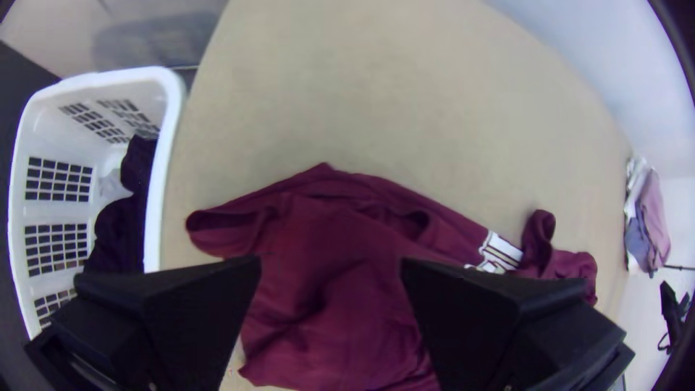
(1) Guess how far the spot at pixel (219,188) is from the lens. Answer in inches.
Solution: 7.7
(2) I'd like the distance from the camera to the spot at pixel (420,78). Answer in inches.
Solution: 8.6
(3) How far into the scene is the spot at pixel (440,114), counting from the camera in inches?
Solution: 8.6
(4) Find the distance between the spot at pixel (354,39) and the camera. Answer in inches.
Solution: 8.3
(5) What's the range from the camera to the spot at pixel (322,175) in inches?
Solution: 7.6
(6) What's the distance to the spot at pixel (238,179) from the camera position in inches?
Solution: 7.7
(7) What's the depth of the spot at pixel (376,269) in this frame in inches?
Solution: 7.0
